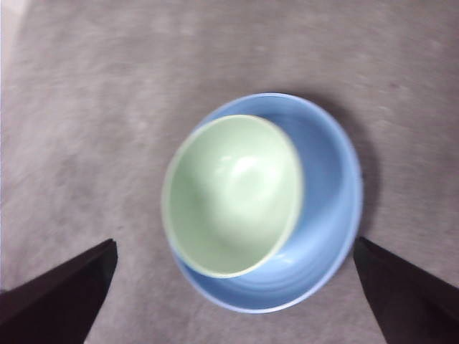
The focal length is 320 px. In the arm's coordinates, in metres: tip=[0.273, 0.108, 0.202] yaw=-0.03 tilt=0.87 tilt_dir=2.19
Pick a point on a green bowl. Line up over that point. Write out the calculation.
Green bowl: at (229, 193)
Spot straight below the gripper: (362, 259)
Offset right in the image ≈ -0.123 m
Offset up in the image ≈ 0.065 m
Image right, in the arm's axes = (cos(yaw), sin(yaw)) = (cos(-0.03), sin(-0.03)) = (1.000, -0.030)
Image up, in the arm's axes = (-sin(yaw), cos(yaw)) = (0.030, 1.000)
Move = offset right × image right + offset up × image up = -0.123 × (1.000, -0.030) + 0.065 × (0.030, 1.000) = (-0.121, 0.069) m
New position = tip + move = (0.273, 0.108) + (-0.121, 0.069) = (0.152, 0.177) m
Distance to move = √((-0.121)² + 0.069²) = 0.139 m
Lined up to begin with (within 0.02 m)? 0.139 ≥ 0.02, so no
